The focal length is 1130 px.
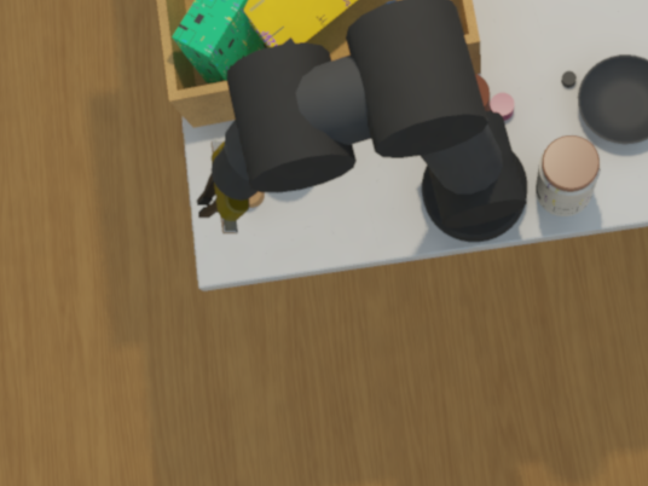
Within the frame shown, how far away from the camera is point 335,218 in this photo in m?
1.511

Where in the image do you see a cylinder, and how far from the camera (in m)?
[503, 105], 1.480 m

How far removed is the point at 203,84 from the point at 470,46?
0.384 m

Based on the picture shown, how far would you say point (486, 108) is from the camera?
4.729 ft

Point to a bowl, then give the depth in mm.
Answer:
(625, 99), 1480 mm

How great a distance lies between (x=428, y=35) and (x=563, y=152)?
417 millimetres

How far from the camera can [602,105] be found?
1.483m

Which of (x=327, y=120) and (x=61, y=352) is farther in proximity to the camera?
(x=61, y=352)

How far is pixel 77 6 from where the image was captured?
2.503m

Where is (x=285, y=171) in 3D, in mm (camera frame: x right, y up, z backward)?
(-35, 67, -1051)

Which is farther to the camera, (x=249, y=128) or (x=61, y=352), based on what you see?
(x=61, y=352)

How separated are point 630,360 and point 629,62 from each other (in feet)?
2.870

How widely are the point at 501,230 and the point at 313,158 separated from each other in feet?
1.561

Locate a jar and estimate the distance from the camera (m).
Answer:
(567, 175), 1.333 m

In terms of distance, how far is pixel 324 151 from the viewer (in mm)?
1031

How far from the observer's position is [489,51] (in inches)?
59.99

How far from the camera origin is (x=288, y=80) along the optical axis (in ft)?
3.416

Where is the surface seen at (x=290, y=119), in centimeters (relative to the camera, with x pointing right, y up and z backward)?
(-3.0, 11.3, -103.4)

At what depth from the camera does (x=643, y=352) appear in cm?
218.8
